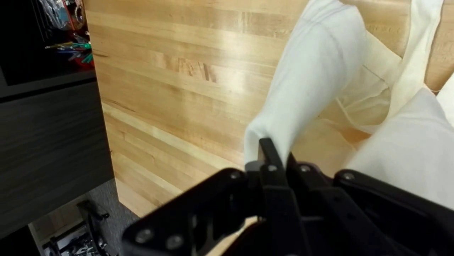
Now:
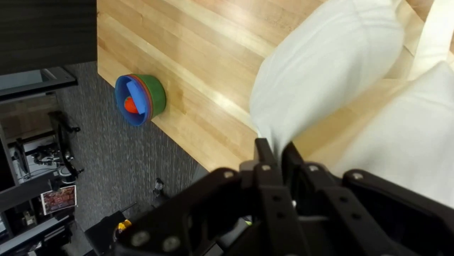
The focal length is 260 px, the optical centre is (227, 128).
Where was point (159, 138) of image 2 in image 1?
hidden
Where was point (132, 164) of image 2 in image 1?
hidden
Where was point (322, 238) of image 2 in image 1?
on the gripper
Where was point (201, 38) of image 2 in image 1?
hidden
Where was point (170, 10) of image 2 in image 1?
[179, 154]
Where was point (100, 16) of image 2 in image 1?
[113, 155]
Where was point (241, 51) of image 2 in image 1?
hidden
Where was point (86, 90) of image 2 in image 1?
hidden
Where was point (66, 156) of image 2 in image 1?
[100, 244]
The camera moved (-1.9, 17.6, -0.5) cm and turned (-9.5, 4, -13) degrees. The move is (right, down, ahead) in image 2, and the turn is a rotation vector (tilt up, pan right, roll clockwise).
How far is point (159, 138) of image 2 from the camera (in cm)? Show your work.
In image 1: hidden, so can't triangulate
Depth ≈ 251.7 cm
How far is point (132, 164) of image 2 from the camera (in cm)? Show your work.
In image 1: hidden, so can't triangulate
Depth ≈ 307.1 cm
